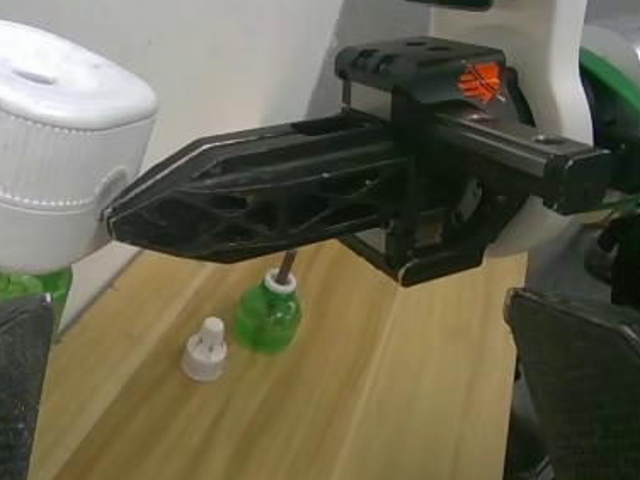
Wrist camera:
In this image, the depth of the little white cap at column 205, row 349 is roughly 42 centimeters.
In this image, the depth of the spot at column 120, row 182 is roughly 14 centimeters.
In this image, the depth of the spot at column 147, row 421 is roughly 39 centimeters.
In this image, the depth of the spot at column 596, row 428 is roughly 8 centimeters.
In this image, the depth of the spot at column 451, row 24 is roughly 19 centimeters.
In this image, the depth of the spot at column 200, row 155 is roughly 14 centimeters.
